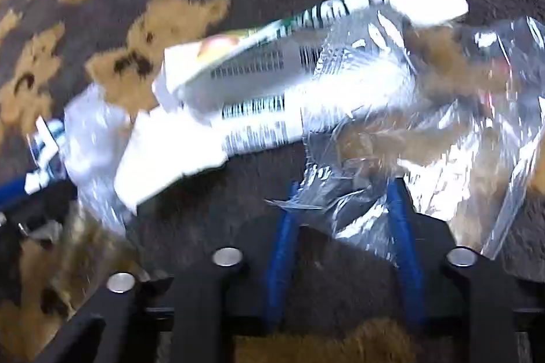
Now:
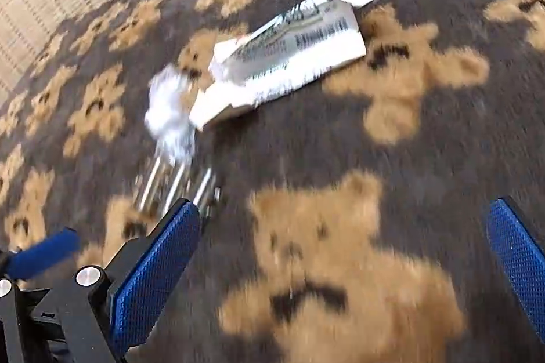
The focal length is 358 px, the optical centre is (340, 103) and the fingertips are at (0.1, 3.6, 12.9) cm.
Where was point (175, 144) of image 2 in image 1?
[102, 203]
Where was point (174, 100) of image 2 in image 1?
[100, 138]
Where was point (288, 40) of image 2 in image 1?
[287, 53]
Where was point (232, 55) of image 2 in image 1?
[193, 77]
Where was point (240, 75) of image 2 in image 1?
[204, 100]
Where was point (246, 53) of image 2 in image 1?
[218, 67]
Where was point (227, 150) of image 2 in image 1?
[177, 226]
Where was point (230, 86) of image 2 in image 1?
[185, 119]
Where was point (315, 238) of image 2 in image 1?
out of view
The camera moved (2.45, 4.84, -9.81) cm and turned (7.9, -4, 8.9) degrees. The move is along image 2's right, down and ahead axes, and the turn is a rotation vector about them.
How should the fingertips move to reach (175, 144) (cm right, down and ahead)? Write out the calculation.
Same point in image 1: (102, 203)
Lens distortion: too large to triangulate
Estimated depth ≈ 22.4 cm
Right of the camera ≈ -11.2 cm
Down from the camera ≈ 2.8 cm
Offset = (right, down, depth) − fingertips = (-11.2, 2.8, 22.4) − (0.1, 3.6, 12.9) = (-11.3, -0.8, 9.5) cm
Between the fingers? no
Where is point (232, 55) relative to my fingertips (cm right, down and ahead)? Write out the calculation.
Same point in image 1: (193, 77)
Lens distortion: small
Without the rotation = (193, 77) rotated by (-7.9, 4, -8.9) degrees = (222, 147)
Shift in y = 147 − 55 = 92 px
Pixels from centre = 147 − 103 = 44 px
Depth = (focal length × move down − pixels from centre × move ahead) ÷ shift = (358 × 4.84 − 44 × (-9.81)) ÷ 92 = (1732.72 − (-431.64)) ÷ 92 = 2164.36 ÷ 92 = 23.5 cm
Right of the camera ≈ -7.3 cm
Down from the camera ≈ -3.2 cm
Offset = (right, down, depth) − fingertips = (-7.3, -3.2, 23.5) − (0.1, 3.6, 12.9) = (-7.4, -6.8, 10.6) cm
Between the fingers? no
